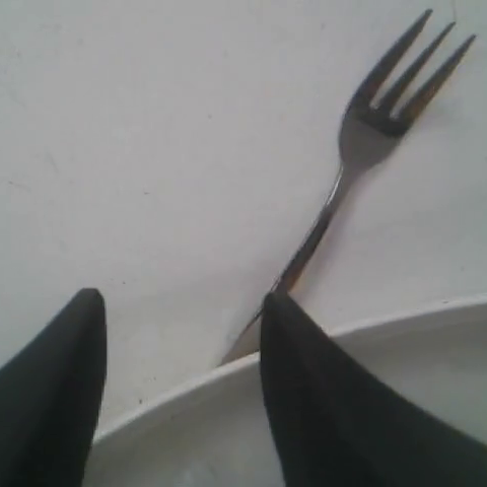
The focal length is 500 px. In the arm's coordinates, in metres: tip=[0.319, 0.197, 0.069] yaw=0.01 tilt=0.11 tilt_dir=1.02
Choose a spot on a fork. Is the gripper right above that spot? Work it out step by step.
Fork: at (336, 193)
Spot straight below the gripper: (175, 267)
Gap right in the image ~ 0.054 m
Gap up in the image ~ 0.027 m
Image right, in the arm's axes = (cos(yaw), sin(yaw)) = (cos(0.01), sin(0.01)) = (1.000, 0.010)
Image up, in the arm's axes = (-sin(yaw), cos(yaw)) = (-0.010, 1.000)
Move = gap right * image right + gap up * image up = 0.054 * (1.000, 0.010) + 0.027 * (-0.010, 1.000) = (0.054, 0.028) m
Goal = tip + move = (0.319, 0.197) + (0.054, 0.028) = (0.373, 0.225) m
Length of the move = sqrt(0.054**2 + 0.028**2) = 0.061 m
Lined up (within 0.02 m)? 0.061 >= 0.02, so no
